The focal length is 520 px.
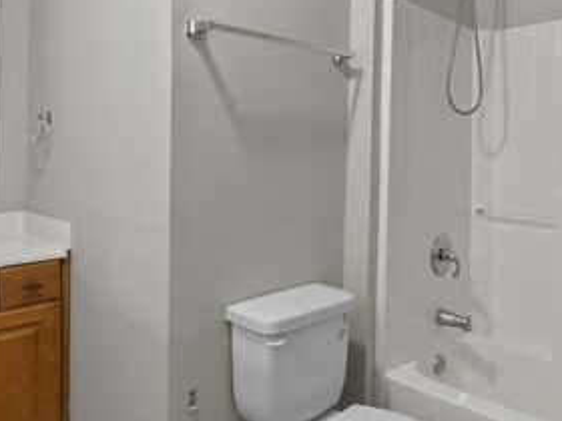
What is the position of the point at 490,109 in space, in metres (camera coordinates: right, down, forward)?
(0.92, -0.45, 2.18)

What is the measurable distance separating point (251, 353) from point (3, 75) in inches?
64.4

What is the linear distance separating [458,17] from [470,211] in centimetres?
84

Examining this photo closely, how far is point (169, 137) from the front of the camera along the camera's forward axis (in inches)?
57.1

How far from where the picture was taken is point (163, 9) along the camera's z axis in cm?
143

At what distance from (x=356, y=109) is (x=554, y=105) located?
830mm

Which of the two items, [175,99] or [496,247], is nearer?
[175,99]

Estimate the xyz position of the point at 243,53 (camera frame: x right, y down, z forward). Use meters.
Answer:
(-0.11, -0.50, 1.58)

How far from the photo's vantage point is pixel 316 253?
1876 mm

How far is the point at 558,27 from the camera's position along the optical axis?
6.37 feet

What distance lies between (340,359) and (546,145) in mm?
1186

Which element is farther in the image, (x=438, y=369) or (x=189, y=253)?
(x=438, y=369)

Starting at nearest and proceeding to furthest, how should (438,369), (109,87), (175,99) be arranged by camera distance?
(175,99)
(109,87)
(438,369)

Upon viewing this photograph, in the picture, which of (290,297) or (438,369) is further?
(438,369)

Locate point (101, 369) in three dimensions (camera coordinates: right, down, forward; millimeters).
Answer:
(-589, 516, 1847)

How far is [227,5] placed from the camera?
59.9 inches

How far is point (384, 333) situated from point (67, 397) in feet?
3.90

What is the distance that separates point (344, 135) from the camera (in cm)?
191

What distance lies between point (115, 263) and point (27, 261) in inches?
15.5

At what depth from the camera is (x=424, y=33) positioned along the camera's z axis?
1.94 metres

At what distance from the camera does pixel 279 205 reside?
5.71 feet

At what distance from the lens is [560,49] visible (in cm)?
195

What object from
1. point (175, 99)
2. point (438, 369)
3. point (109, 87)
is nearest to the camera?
point (175, 99)
